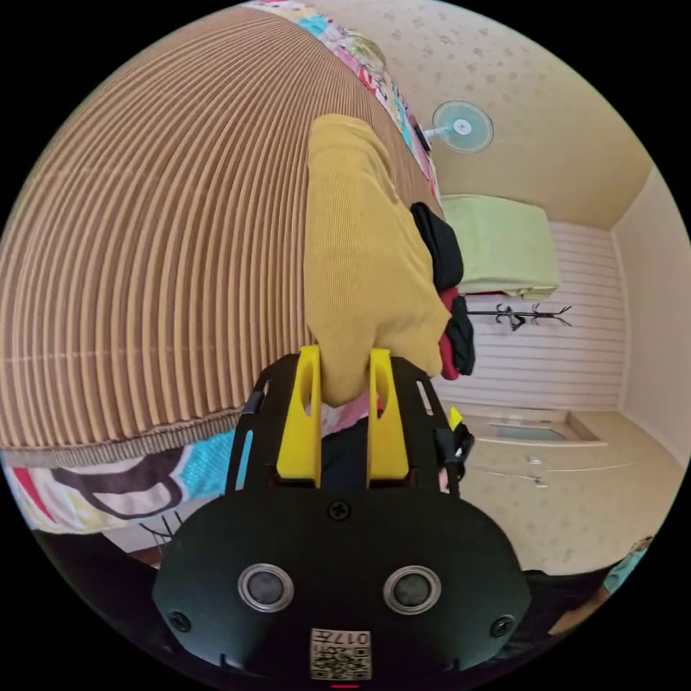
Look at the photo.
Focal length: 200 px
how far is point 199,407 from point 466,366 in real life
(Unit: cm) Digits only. 67.8
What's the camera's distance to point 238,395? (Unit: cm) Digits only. 11.9
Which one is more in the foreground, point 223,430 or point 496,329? point 223,430
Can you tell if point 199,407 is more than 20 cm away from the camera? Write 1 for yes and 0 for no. 0
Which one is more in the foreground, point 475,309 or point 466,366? point 466,366
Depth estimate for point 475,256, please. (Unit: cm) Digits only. 156.1
